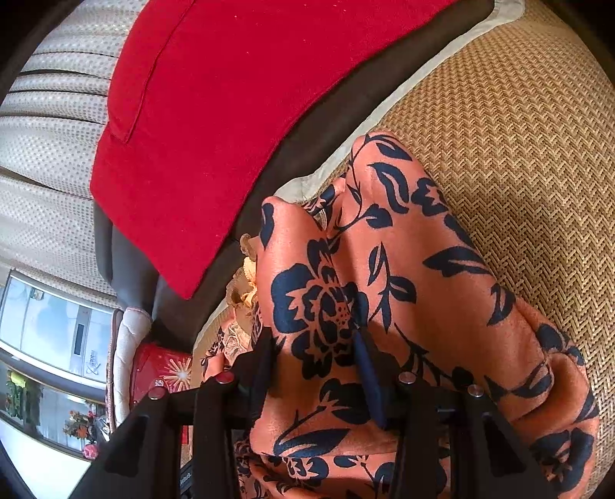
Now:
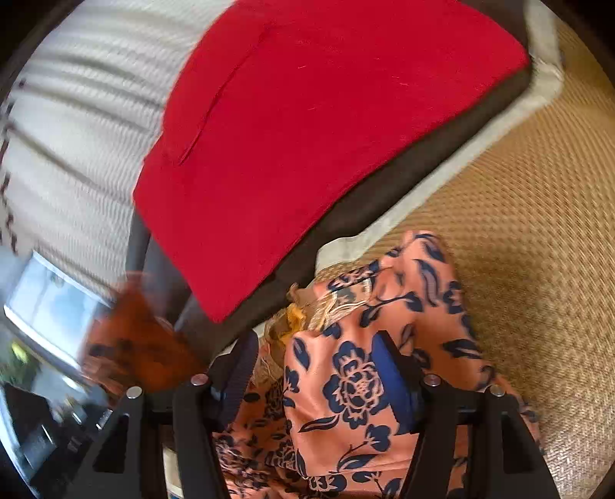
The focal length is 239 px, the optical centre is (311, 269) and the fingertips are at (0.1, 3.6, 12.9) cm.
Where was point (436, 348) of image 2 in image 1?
[418, 268]
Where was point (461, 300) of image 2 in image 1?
[439, 198]
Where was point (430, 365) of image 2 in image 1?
[414, 295]
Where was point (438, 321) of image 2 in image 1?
[415, 230]
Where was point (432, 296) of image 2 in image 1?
[401, 200]
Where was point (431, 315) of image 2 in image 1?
[404, 225]
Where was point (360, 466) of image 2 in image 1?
[338, 446]
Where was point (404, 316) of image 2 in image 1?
[369, 238]
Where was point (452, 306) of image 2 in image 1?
[430, 206]
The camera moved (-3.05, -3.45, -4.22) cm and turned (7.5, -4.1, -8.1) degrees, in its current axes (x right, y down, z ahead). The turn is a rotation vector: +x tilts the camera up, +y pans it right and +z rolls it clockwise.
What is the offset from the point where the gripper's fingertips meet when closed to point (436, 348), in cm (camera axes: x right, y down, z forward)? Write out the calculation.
Match in image 1: (418, 268)
Lens distortion: too large to triangulate
Depth ≈ 14.2 cm
Right of the camera ≈ 8.7 cm
Down from the camera ≈ 5.5 cm
Offset = (right, down, depth) - fingertips = (8.7, 5.5, 14.2) - (0.1, 3.6, 12.9) = (8.6, 1.9, 1.3) cm
Would the fingertips close on that exact spot? no
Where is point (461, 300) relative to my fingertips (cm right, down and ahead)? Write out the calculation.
Match in image 1: (439, 198)
Lens distortion: too large to triangulate
Depth ≈ 14.4 cm
Right of the camera ≈ 10.7 cm
Down from the camera ≈ 2.2 cm
Offset = (right, down, depth) - fingertips = (10.7, 2.2, 14.4) - (0.1, 3.6, 12.9) = (10.6, -1.4, 1.5) cm
Would the fingertips close on that exact spot? no
